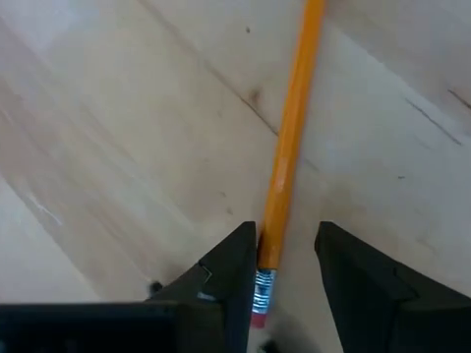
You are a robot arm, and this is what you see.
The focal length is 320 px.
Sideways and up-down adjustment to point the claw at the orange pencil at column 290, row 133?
Right by 0cm / up by 3cm
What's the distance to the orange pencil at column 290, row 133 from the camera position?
11cm
